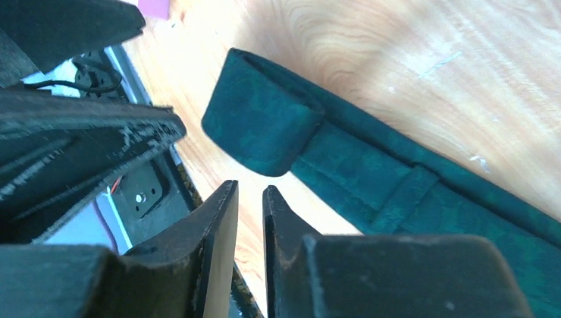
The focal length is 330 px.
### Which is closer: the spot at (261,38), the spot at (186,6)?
the spot at (261,38)

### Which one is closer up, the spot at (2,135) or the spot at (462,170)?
the spot at (2,135)

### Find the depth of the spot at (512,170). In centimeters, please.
16.2 cm

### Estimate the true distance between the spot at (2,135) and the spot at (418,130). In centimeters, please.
18.1 cm

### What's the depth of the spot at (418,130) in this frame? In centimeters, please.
18.3 cm

